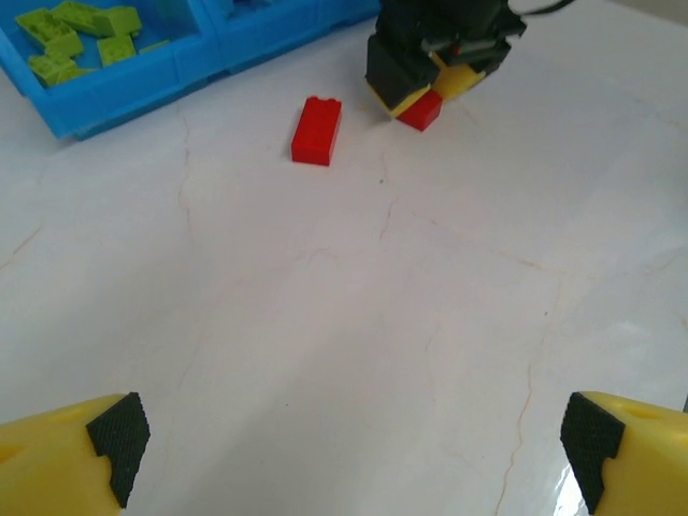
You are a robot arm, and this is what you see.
**Suppose the image is rotated so its right edge becomes the top edge. Would the red lego @ (x=318, y=124) be below or above the green brick @ (x=115, y=48)?**
Above.

**If a cover slid in from the right edge of the image, would the red lego @ (x=318, y=124) be hidden after or before the green brick @ (x=115, y=48)?**
Before.

